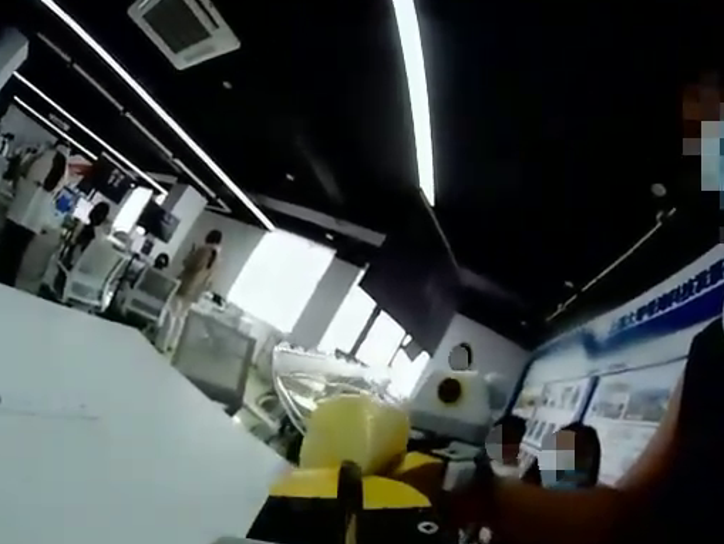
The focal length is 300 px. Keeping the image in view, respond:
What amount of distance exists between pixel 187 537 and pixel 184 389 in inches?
23.05

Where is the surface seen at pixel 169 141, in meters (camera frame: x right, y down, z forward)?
(-3.168, -2.388, 4.027)

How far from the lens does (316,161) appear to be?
130.82 inches

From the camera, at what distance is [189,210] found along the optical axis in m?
5.354

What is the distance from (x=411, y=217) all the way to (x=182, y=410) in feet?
2.633

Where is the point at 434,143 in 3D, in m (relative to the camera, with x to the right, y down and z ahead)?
(0.464, -0.848, 1.792)

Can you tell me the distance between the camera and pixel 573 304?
2655 millimetres

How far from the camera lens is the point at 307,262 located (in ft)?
17.003

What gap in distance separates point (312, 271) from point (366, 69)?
3.672 metres

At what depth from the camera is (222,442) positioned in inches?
22.85

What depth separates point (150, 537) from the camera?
19.1 cm

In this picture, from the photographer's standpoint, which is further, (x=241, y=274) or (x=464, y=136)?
(x=241, y=274)

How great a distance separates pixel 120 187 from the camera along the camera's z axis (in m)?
2.311

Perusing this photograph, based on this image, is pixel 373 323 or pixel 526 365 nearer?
pixel 373 323

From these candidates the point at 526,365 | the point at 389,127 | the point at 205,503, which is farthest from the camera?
the point at 526,365

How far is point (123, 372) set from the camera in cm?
57.5

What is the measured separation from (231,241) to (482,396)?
241.53 inches
